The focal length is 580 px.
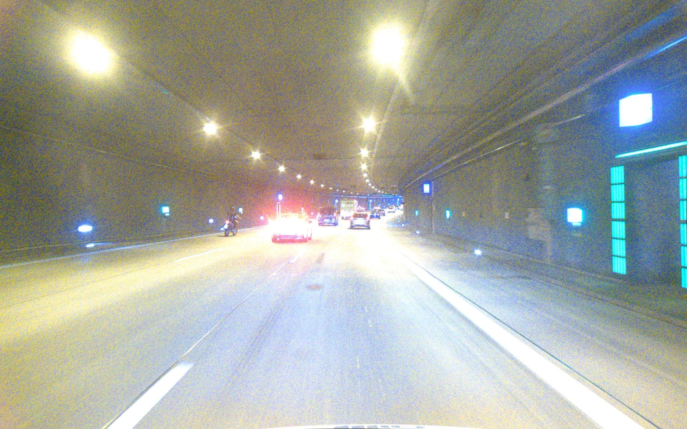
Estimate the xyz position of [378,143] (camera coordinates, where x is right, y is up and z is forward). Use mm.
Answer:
(1601, 3448, 31129)

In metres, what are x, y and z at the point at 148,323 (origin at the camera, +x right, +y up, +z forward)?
(-2.70, -1.45, 7.78)

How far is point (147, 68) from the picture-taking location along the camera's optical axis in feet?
48.2

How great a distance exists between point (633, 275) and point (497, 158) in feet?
34.1

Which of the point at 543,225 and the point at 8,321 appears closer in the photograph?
the point at 8,321

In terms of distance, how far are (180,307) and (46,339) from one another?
2.44 m

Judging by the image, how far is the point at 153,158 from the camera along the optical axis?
102ft

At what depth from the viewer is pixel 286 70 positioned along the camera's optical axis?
602 inches

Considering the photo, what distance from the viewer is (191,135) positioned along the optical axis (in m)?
27.2

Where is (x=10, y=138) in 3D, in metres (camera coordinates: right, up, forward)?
(-10.60, 2.15, 18.08)

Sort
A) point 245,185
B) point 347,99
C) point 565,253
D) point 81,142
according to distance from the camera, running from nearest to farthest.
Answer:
point 565,253 < point 347,99 < point 81,142 < point 245,185

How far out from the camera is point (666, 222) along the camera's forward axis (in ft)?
38.6

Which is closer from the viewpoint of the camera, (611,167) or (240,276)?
(611,167)

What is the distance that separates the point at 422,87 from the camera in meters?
16.6

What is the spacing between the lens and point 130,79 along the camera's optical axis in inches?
616

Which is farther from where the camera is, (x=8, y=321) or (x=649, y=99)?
(x=649, y=99)

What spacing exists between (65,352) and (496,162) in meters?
18.0

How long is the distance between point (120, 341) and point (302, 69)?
9.85 meters

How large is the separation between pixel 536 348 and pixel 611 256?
6841mm

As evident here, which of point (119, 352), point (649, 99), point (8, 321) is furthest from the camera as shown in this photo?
point (649, 99)

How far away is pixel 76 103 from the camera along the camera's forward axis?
18780 millimetres

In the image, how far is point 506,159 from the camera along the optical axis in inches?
802

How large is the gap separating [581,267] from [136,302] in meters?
10.2
